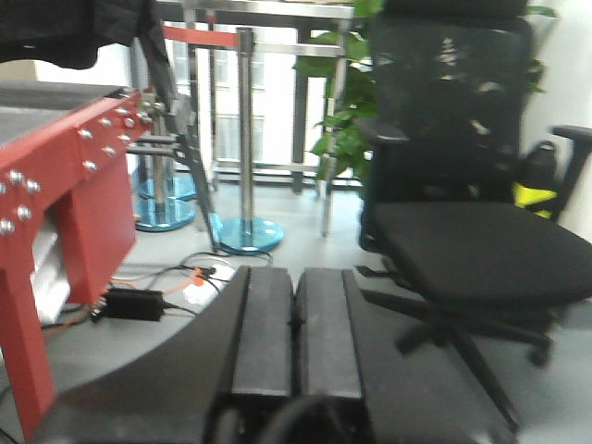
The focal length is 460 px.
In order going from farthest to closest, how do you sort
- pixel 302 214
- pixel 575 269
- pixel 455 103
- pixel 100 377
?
pixel 302 214 > pixel 455 103 > pixel 575 269 > pixel 100 377

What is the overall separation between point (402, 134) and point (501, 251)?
0.359m

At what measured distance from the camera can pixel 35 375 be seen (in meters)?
0.665

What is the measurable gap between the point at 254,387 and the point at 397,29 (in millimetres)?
1305

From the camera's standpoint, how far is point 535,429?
1.134 meters

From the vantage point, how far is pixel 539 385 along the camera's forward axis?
50.39 inches

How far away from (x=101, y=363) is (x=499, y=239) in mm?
1116

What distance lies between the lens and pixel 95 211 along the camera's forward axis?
2.793 feet

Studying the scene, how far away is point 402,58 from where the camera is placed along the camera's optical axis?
4.131 feet

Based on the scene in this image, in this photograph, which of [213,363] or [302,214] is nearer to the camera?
[213,363]

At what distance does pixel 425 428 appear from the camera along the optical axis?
6.4 centimetres

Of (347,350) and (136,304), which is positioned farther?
(136,304)

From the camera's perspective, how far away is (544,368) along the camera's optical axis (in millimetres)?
1339

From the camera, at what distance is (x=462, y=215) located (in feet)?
4.100

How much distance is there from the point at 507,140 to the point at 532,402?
721 millimetres

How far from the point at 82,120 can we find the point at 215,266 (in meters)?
1.134

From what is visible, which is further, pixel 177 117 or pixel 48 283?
pixel 177 117

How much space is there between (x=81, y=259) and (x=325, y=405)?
2.732 feet

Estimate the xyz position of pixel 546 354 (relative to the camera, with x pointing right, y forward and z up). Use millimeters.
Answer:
(764, 1352, -454)

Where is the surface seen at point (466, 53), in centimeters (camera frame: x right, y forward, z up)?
(49.3, 125.8, 40.3)

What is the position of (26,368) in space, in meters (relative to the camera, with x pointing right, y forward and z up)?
(-0.368, 0.651, -0.239)

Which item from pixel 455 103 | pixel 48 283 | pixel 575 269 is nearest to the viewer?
pixel 48 283

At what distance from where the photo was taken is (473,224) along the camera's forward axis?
1.210 m
